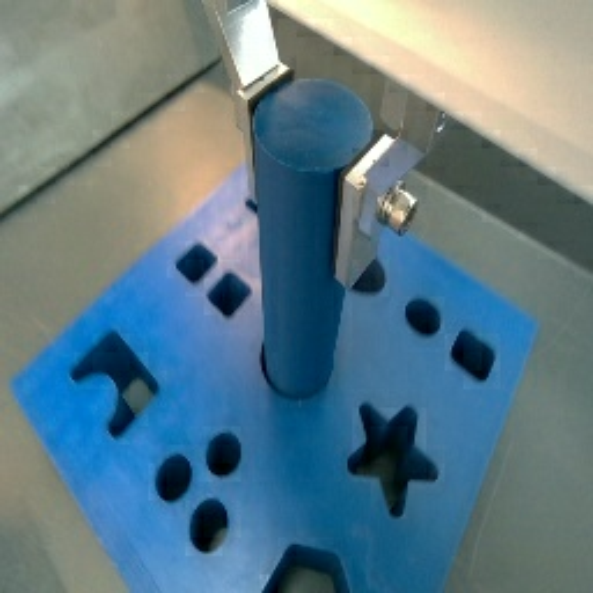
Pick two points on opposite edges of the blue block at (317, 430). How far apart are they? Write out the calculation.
Real size ≈ 24.2 cm
Opposite edges: (66, 332), (476, 493)
Apparent size = sqrt((476 - 66)^2 + (493 - 332)^2) = 440 px
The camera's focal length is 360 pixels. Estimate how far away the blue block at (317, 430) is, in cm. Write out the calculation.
Distance from the camera = focal length * real size / apparent size = 360 * 24.2 / 440 = 19.8 cm
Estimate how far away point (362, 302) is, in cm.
23.2
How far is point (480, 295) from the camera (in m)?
0.23
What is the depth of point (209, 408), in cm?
19.9
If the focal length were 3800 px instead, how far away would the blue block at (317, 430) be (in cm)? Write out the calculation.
Distance from the camera = focal length * real size / apparent size = 3800 * 24.2 / 440 = 209.0 cm
